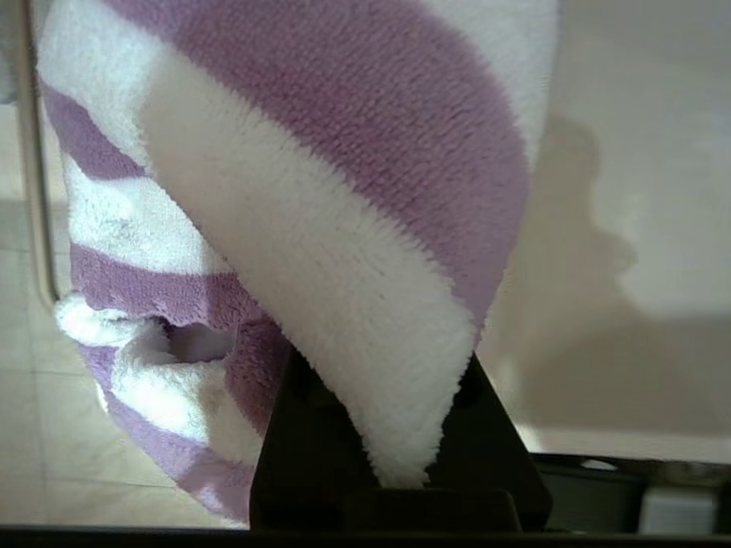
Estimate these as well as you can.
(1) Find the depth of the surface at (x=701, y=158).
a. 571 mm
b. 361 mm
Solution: b.
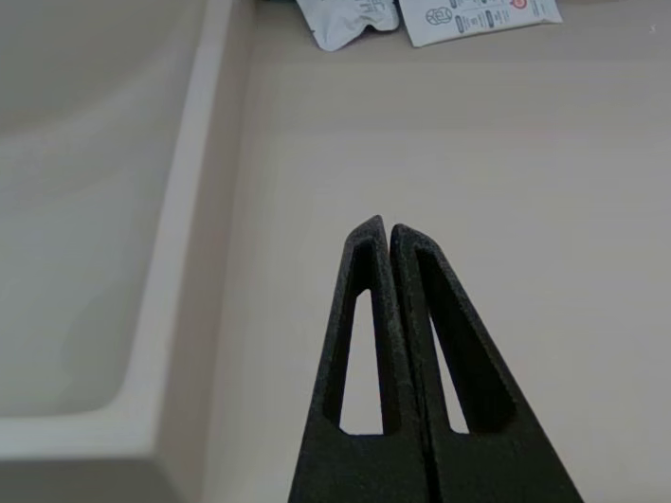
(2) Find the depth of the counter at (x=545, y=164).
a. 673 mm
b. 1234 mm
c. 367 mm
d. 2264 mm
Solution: c.
